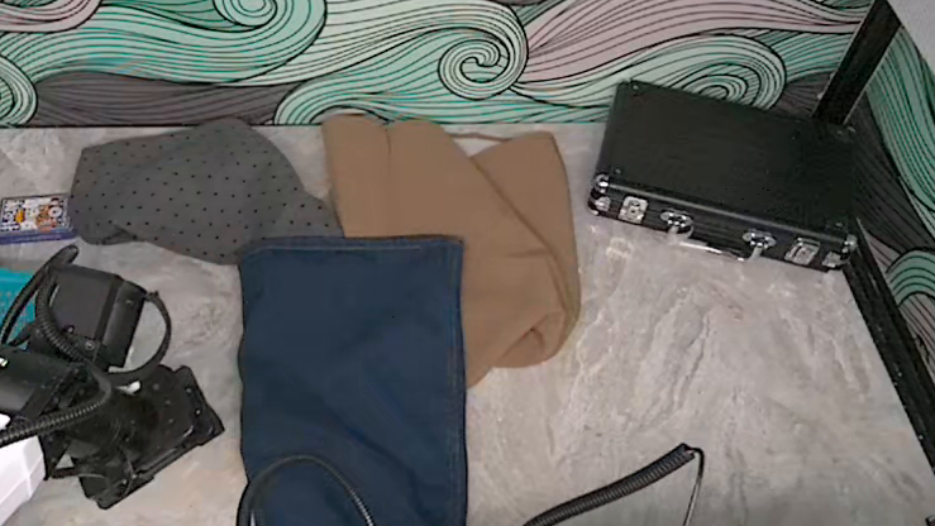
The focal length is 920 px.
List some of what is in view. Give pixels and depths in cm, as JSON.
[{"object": "small playing card box", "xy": [18, 219], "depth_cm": 111.5}]
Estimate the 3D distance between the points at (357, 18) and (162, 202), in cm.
33.4
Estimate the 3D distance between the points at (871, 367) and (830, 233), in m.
0.153
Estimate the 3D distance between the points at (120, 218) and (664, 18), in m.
0.714
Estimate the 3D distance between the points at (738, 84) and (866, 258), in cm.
27.6
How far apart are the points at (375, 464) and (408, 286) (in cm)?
20.6
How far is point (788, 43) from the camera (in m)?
1.183
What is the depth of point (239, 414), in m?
0.955
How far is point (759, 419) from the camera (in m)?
0.970
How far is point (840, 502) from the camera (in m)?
0.911
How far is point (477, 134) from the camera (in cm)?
123.6
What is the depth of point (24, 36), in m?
1.170
